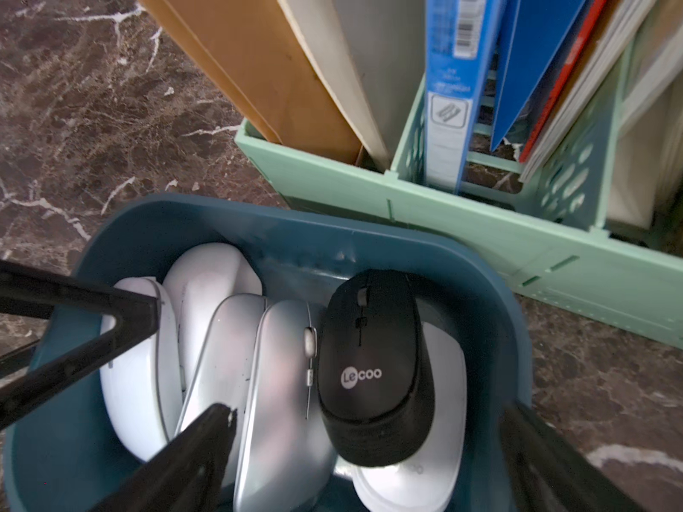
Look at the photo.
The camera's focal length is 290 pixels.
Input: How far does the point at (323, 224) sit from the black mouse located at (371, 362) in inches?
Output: 2.7 inches
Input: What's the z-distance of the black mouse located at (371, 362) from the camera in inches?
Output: 5.2 inches
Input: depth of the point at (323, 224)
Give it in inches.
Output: 5.9 inches
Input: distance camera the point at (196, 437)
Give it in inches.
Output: 3.1 inches
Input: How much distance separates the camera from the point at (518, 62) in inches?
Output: 5.5 inches
